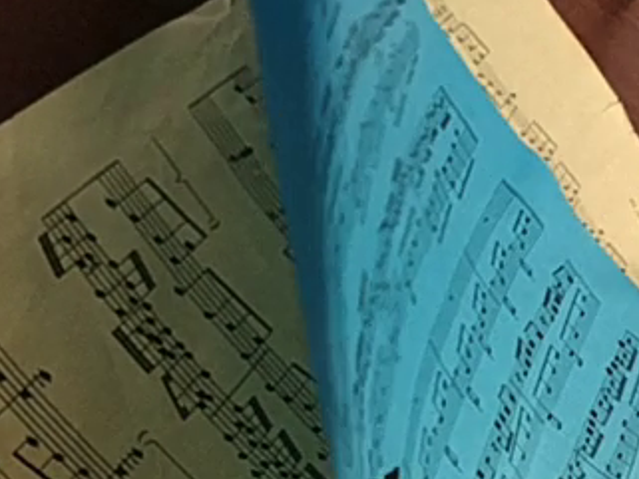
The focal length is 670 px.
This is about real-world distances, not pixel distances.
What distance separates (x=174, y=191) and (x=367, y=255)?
0.168 feet

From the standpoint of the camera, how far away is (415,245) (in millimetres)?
184

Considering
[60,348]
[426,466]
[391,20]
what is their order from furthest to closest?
[391,20] > [426,466] > [60,348]

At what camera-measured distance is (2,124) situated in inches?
5.12

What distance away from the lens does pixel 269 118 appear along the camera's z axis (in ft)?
0.56

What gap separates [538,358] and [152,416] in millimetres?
128

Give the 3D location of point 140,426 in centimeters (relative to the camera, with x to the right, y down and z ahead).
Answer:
(-3.8, 4.0, 13.4)

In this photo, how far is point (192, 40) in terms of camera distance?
16.3 cm

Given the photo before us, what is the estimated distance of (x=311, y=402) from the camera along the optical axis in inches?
6.27

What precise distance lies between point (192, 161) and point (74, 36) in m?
0.04

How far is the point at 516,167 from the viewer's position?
222 mm

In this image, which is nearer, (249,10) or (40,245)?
(40,245)

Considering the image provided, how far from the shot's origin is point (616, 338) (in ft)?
0.77

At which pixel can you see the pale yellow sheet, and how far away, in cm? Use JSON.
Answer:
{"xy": [6, 330], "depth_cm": 12.2}

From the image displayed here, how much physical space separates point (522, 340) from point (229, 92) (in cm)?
11.8

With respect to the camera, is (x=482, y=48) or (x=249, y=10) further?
(x=482, y=48)

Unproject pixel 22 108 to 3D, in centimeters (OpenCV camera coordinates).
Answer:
(-6.5, -2.7, 13.4)

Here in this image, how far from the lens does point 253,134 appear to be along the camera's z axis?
0.17m
